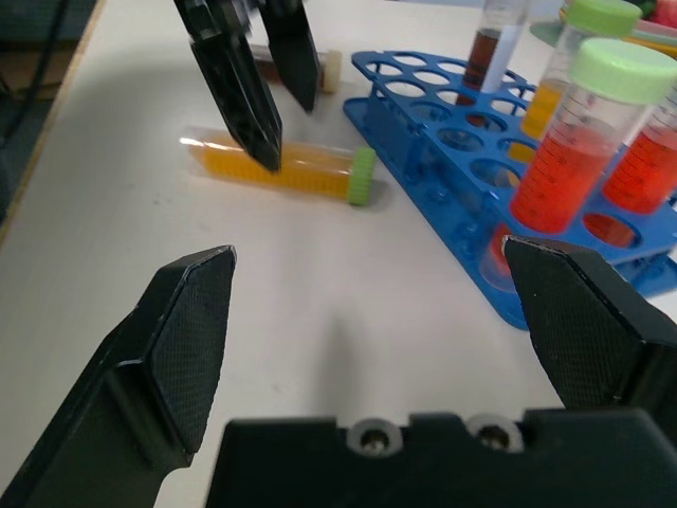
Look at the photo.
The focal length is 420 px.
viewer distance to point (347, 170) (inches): 9.9
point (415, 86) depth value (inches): 11.6
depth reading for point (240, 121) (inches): 8.1
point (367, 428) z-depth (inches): 2.0
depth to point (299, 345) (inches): 7.1
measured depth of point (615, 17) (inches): 8.3
